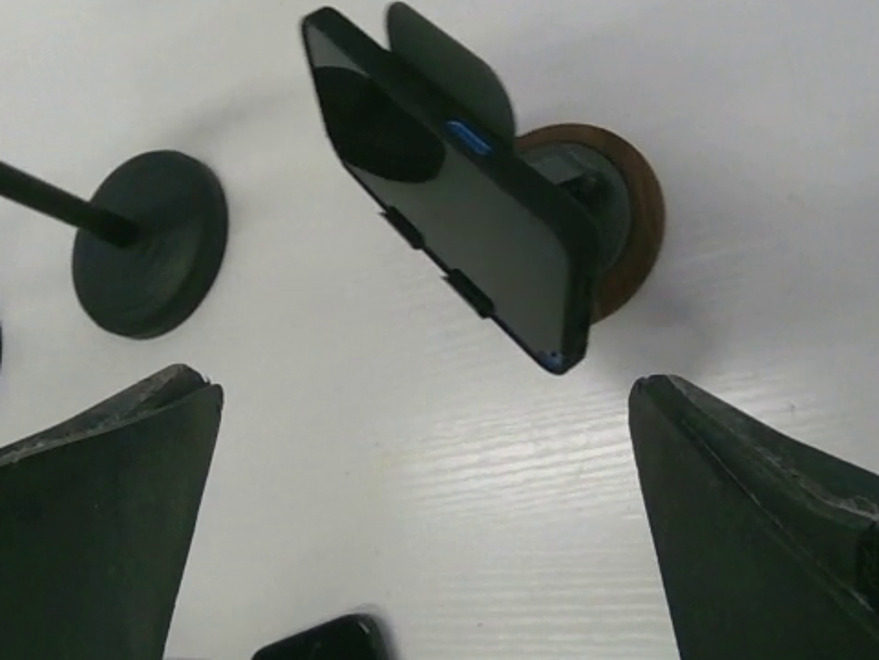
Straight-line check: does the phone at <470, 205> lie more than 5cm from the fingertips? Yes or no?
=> Yes.
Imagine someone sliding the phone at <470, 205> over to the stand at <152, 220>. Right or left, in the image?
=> Left.
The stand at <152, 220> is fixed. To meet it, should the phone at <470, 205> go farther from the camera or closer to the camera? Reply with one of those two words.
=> Farther.
